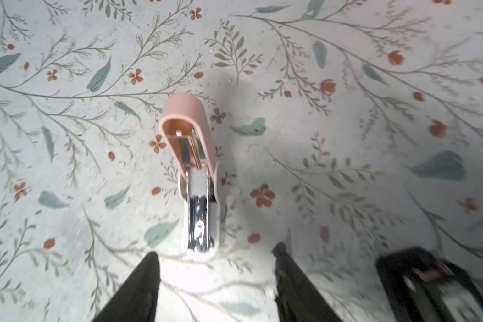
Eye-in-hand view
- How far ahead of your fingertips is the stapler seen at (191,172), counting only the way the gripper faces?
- 61mm.
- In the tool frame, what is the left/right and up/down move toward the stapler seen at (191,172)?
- Left: 16mm, then up: 5mm.
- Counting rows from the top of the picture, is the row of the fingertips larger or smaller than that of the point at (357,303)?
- Smaller.
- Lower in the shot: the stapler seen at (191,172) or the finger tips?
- The finger tips.
